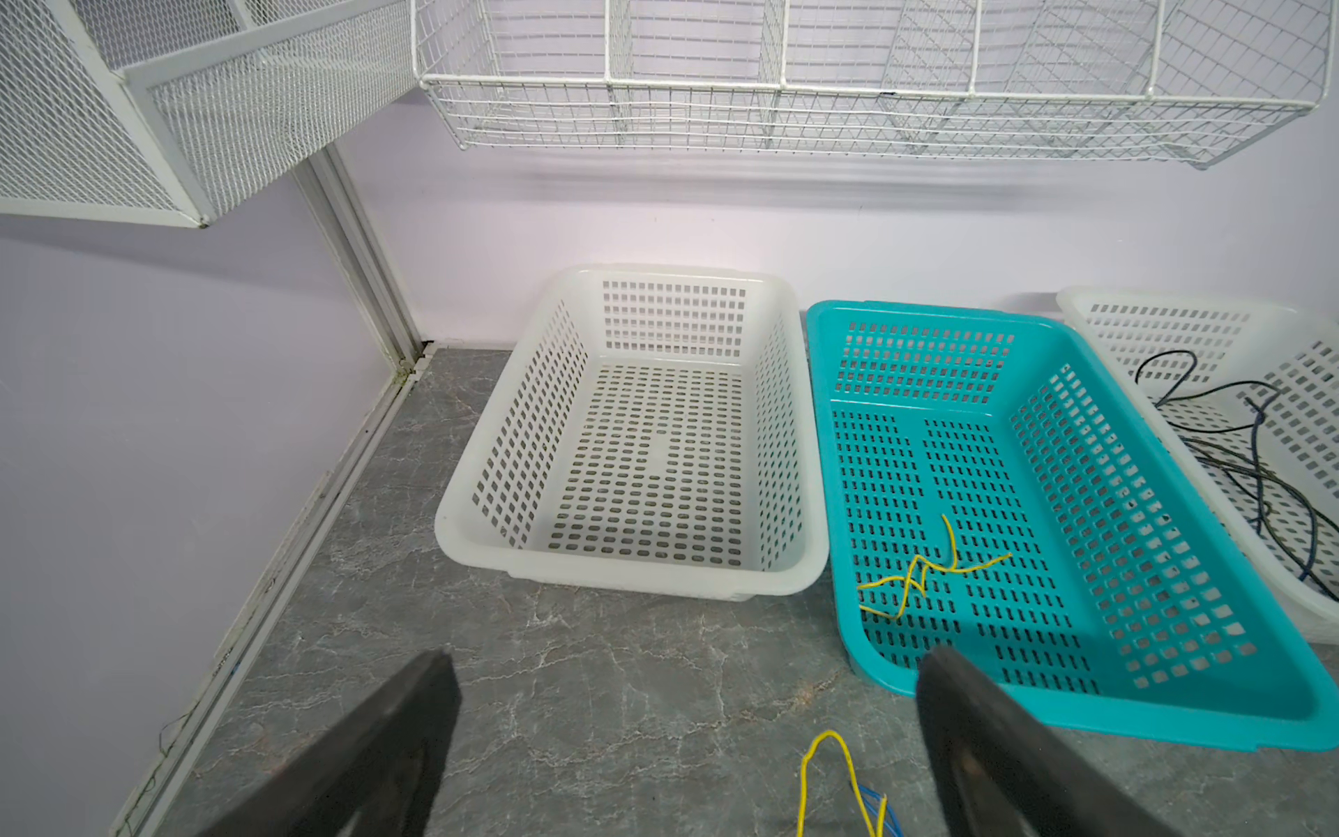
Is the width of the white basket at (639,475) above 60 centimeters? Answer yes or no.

No.

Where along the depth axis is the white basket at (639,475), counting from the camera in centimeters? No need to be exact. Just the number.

47

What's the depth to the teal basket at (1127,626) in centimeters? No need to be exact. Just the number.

35

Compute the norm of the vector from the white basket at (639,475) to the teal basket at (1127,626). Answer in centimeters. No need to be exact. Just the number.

40

